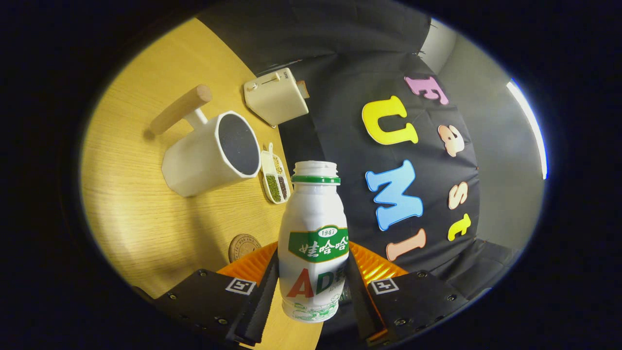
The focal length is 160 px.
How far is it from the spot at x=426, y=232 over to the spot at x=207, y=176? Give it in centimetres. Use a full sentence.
In the real scene, the spot at x=426, y=232 and the spot at x=207, y=176 are separated by 98 centimetres, point to point.
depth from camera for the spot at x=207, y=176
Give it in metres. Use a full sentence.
The distance from the camera to the spot at x=207, y=176 is 0.11 metres.
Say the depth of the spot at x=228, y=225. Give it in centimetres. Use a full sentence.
The estimated depth of the spot at x=228, y=225 from the camera is 19 centimetres.
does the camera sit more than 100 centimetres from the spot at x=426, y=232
No
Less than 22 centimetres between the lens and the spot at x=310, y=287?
Yes
